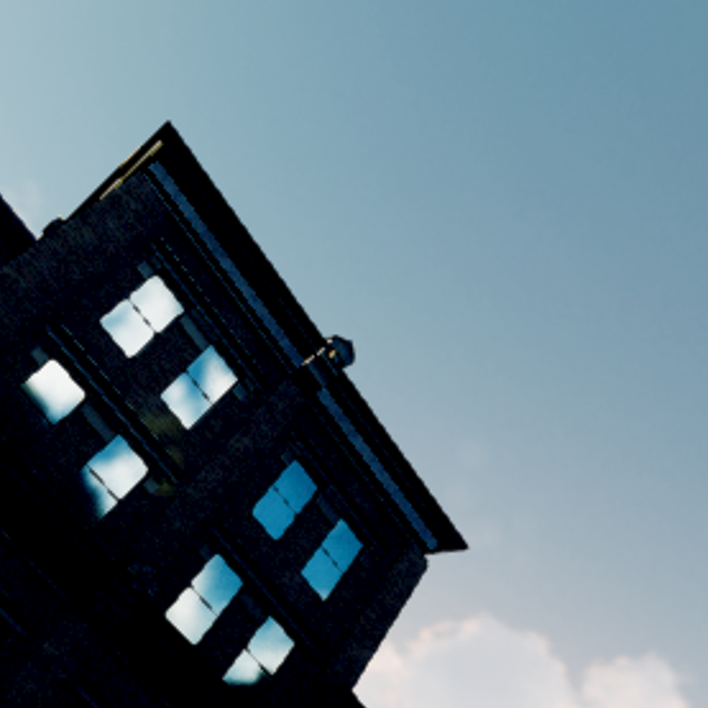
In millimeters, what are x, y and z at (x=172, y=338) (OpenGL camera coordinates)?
(-3724, 246, -16440)

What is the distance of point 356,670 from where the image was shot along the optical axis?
17129mm

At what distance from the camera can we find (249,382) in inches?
680

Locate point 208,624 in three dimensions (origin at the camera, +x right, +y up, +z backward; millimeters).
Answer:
(-2926, -5365, -15388)

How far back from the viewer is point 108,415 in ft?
48.7

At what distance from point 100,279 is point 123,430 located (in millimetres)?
2940

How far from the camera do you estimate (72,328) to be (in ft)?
49.2

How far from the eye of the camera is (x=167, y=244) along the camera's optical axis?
16984 mm

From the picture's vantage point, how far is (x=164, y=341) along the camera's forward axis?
53.5 feet

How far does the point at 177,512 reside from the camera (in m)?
15.2

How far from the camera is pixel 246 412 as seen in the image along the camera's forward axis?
17.2m

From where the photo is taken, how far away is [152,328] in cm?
1630

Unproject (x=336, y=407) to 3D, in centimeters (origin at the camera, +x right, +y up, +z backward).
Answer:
(-49, -130, -1865)
